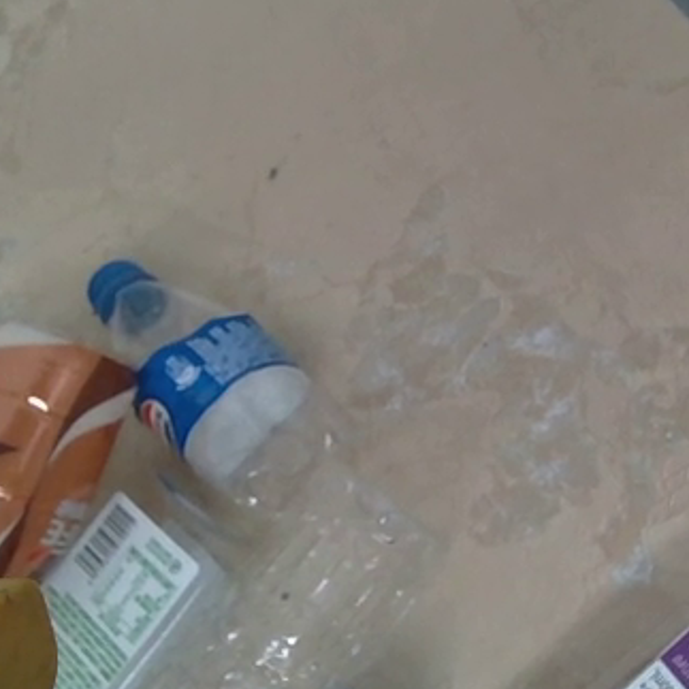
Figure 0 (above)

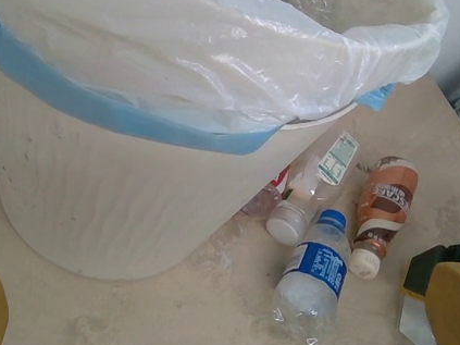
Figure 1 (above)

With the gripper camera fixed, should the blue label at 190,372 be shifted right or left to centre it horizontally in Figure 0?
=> right
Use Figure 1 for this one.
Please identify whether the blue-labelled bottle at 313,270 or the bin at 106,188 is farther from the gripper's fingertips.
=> the blue-labelled bottle
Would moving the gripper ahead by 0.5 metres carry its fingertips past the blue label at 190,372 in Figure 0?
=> yes
